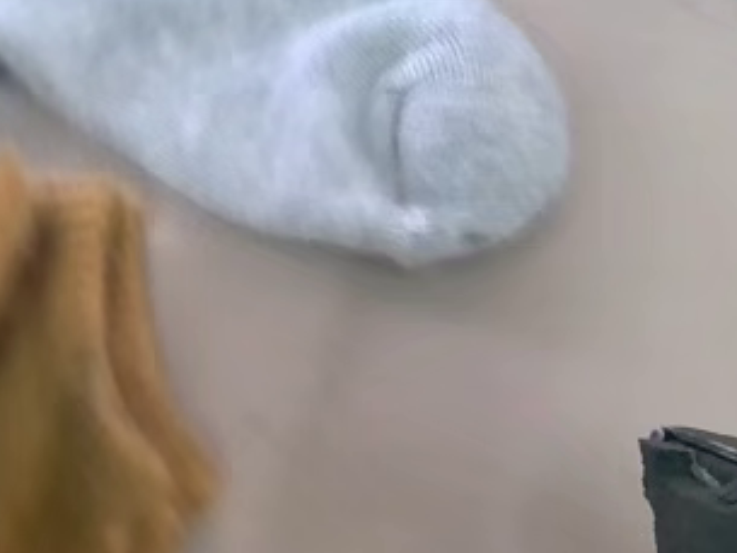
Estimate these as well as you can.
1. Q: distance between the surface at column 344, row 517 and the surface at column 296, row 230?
They're about 5.7 cm apart.
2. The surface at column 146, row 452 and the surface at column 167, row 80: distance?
roughly 9.2 cm
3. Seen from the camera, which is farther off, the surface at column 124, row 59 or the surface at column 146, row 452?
I think the surface at column 124, row 59.
